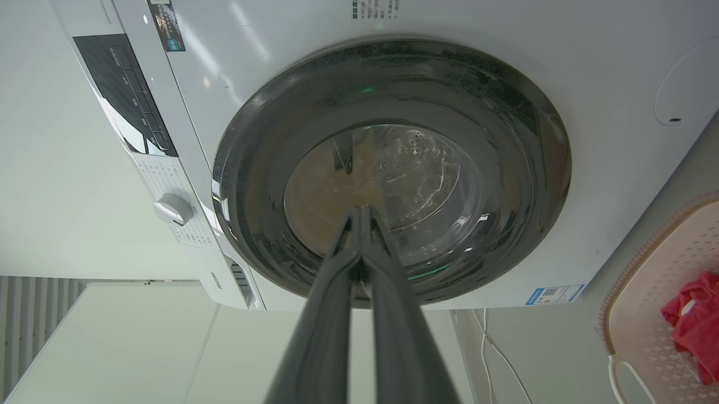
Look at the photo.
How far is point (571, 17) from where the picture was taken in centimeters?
29 centimeters or so.
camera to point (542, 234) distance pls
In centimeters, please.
About 42 centimeters from the camera.
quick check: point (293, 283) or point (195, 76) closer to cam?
Point (195, 76) is nearer the lens.
